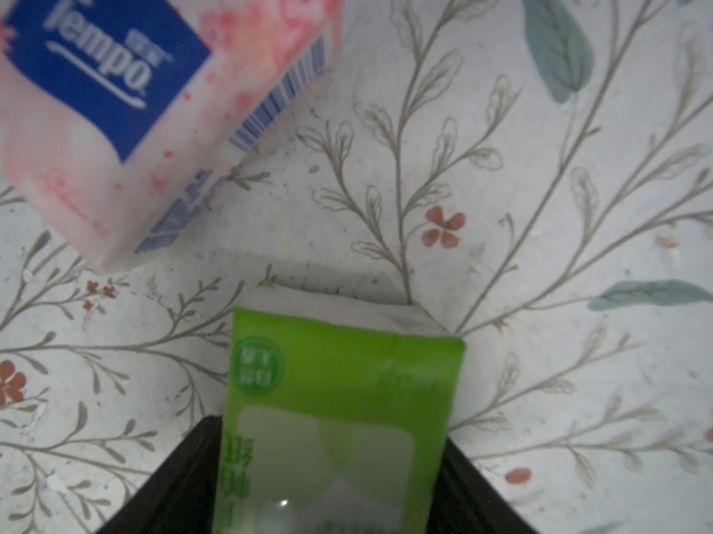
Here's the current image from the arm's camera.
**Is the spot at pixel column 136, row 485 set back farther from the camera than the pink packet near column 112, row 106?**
yep

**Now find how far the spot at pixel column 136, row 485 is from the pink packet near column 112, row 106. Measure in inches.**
Around 4.8 in, point to point.

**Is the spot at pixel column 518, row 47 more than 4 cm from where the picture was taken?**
yep

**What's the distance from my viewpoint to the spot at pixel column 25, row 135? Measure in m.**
About 0.055 m.

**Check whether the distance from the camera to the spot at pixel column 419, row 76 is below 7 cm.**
nope

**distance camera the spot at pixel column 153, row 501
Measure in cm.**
6.5 cm or so.

